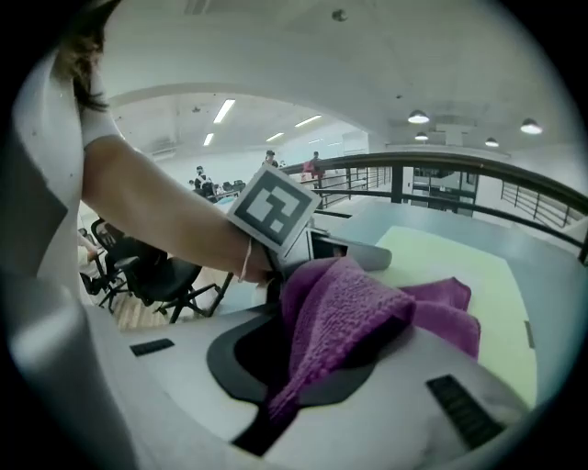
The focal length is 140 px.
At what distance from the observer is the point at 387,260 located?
0.154m

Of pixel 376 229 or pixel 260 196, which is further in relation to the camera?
pixel 376 229

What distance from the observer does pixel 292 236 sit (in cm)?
12.3

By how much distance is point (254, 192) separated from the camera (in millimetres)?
120

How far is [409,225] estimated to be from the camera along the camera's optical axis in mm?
405

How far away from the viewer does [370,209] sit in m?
0.579

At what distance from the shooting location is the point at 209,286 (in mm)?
1189

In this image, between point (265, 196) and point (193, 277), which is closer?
point (265, 196)

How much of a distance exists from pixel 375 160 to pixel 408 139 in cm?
575.1

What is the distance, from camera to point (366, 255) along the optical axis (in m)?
0.148

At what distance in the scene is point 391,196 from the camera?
0.690 m

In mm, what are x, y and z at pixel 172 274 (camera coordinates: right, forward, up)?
(-873, 799, -303)

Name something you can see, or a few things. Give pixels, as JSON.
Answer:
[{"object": "cloth", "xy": [359, 302]}]

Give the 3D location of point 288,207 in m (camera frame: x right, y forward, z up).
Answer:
(-0.003, 0.122, 0.023)

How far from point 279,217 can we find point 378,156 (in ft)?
2.796

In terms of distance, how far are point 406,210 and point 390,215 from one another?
0.406 ft

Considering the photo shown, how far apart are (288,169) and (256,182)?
4.148ft

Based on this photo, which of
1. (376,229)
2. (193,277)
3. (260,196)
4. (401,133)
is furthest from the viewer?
(401,133)
